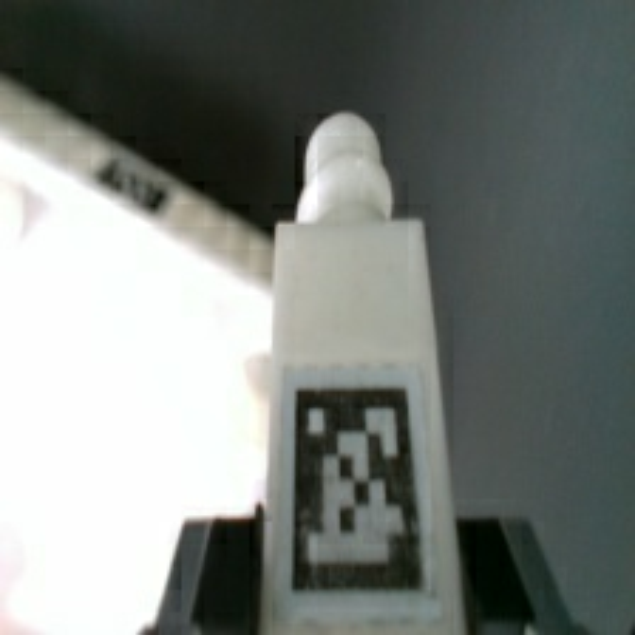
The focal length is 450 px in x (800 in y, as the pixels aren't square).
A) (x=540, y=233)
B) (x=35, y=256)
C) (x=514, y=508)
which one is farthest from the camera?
(x=514, y=508)

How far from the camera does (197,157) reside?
175 millimetres

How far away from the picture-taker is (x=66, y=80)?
0.168m

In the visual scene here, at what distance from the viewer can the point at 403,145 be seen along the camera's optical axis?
0.176 m

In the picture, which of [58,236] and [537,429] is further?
[537,429]

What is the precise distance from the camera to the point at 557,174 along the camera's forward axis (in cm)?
18.0

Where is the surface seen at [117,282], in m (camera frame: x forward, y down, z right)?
(0.183, -0.007, -0.083)

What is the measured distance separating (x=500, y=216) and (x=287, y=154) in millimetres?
88

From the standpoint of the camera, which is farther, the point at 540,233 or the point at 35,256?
the point at 540,233

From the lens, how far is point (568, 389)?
0.203 m

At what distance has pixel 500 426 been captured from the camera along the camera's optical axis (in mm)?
207

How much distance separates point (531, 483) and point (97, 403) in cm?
19.0

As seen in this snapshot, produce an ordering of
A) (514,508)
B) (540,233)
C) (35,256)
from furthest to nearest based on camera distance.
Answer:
(514,508) > (540,233) > (35,256)

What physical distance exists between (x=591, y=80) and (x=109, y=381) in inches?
7.52

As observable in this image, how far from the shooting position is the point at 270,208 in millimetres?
180

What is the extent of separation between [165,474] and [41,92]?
0.094m

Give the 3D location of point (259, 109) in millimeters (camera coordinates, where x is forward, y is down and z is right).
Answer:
(171, -44, -24)

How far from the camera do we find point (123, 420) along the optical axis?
166mm

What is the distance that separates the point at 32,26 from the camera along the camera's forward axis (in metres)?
0.163

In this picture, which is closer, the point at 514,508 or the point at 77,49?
the point at 77,49

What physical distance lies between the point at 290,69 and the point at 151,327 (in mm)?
76

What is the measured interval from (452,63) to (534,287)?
6.6cm

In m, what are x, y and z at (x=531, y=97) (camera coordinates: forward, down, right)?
(0.173, -0.047, 0.081)
